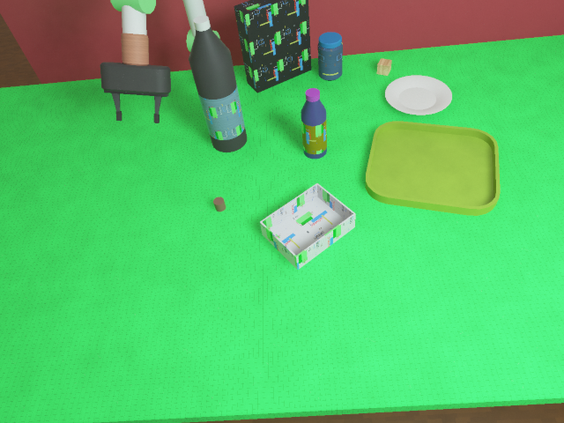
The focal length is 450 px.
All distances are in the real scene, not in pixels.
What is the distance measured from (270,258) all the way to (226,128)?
0.34m

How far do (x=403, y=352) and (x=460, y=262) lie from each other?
0.21m

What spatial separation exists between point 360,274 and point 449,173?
12.80 inches

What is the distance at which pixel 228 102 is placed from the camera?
38.50 inches

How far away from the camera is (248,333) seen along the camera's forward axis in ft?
2.56

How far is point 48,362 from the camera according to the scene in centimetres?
78.0

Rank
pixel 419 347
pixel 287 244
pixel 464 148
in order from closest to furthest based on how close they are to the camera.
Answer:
1. pixel 419 347
2. pixel 287 244
3. pixel 464 148

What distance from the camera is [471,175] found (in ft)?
3.15

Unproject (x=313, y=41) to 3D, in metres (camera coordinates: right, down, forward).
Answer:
(0.105, -0.568, 1.501)

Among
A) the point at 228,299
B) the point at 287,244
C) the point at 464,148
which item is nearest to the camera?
the point at 228,299

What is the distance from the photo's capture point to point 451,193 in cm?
93.5

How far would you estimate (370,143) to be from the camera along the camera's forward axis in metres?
1.06

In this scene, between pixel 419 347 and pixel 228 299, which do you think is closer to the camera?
pixel 419 347

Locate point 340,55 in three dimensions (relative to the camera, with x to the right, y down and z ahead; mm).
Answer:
(154, -410, 1174)

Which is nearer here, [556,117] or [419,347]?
[419,347]

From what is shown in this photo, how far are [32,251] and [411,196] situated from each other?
2.636ft

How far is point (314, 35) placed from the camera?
1.48 m

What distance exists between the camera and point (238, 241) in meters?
0.91

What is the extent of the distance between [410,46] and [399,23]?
3.83 inches

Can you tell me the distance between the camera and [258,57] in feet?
3.77

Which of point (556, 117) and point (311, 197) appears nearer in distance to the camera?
point (311, 197)

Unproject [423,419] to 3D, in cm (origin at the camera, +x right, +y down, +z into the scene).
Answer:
(43.6, 64.0, 138.1)

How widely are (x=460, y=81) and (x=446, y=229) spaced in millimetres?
498
